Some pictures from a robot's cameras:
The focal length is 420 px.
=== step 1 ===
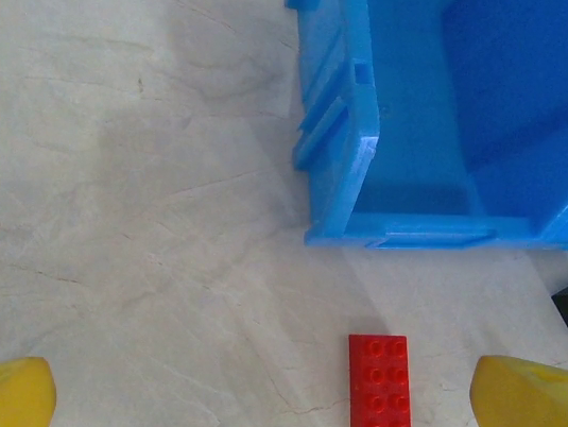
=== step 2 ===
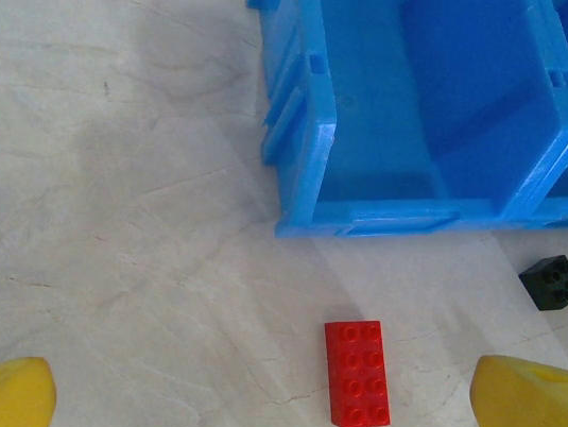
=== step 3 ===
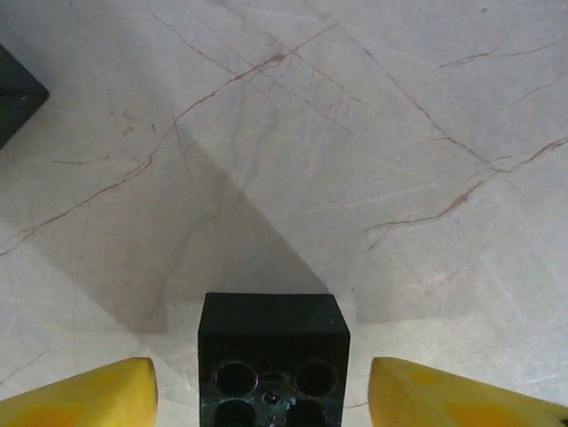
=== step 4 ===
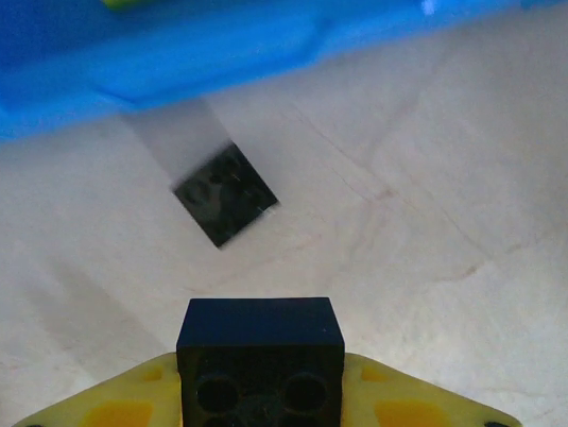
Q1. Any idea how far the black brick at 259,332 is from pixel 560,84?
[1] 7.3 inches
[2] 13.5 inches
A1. 1

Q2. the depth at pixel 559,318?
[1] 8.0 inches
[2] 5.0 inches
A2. 1

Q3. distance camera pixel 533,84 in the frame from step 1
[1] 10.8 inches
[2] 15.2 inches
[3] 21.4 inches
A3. 1

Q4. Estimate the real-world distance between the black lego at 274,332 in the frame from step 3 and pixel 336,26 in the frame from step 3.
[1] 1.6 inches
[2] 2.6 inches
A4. 2

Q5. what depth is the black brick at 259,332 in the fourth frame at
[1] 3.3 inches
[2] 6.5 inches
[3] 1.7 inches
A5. 1

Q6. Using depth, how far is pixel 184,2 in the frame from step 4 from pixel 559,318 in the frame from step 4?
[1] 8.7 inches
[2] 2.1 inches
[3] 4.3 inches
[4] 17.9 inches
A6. 1

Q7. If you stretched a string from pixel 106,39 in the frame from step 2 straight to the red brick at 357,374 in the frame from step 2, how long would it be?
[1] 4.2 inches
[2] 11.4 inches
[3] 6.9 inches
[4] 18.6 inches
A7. 2

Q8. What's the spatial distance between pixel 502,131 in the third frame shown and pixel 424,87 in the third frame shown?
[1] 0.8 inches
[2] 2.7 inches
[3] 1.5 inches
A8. 1

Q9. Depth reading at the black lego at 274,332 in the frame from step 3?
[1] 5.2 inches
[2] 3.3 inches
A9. 2

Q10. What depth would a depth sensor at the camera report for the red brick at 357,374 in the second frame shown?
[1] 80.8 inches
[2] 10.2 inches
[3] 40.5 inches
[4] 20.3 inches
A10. 2

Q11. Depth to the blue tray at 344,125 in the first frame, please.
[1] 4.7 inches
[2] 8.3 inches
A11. 2

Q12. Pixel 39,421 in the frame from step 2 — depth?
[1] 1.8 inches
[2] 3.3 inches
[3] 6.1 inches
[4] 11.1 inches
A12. 2

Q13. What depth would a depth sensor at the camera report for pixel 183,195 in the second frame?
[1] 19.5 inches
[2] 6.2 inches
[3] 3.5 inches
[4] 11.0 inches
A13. 4

